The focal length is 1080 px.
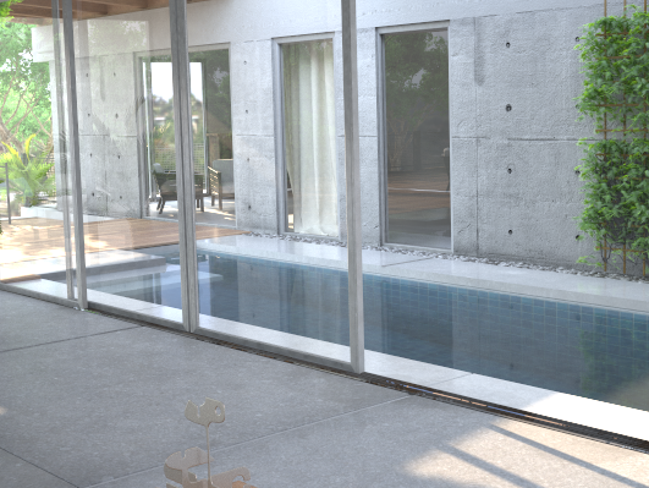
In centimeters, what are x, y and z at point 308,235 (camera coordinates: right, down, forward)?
(-10, -6, 698)

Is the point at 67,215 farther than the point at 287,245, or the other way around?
the point at 67,215

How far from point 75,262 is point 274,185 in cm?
272

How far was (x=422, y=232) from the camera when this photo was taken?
12.0m

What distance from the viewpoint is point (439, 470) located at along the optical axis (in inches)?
197

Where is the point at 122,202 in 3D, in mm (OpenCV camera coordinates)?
(-1619, -334, 8649)

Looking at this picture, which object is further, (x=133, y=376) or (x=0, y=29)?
(x=0, y=29)

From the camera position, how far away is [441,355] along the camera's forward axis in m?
7.47

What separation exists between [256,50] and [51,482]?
11.0 ft

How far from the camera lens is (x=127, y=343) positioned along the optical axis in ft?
25.7

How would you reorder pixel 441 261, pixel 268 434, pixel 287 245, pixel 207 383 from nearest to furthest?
pixel 268 434 → pixel 207 383 → pixel 287 245 → pixel 441 261

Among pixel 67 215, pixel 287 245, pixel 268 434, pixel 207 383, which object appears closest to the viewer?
pixel 268 434

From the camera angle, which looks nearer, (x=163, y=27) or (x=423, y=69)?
(x=163, y=27)

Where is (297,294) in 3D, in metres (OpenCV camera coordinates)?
(-0.18, 0.33, 7.13)

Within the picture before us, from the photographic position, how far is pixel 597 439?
538 cm

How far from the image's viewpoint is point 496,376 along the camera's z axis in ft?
22.6

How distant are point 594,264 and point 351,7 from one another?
4.79 meters

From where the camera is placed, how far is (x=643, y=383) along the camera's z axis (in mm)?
6628

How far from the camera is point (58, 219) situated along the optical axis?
367 inches

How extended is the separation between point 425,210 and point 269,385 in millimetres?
5711

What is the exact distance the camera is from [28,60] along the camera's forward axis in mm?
9415

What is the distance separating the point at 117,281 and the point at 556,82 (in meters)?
4.59

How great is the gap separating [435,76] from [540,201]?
1.91m
